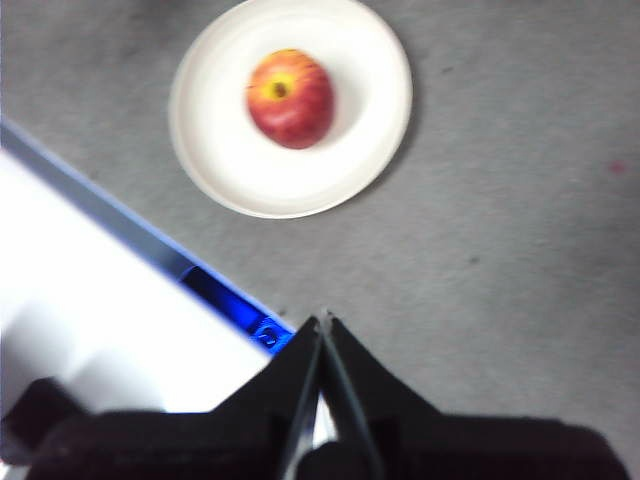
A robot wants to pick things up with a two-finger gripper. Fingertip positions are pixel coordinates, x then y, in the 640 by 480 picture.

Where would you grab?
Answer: [[243, 131], [344, 81]]

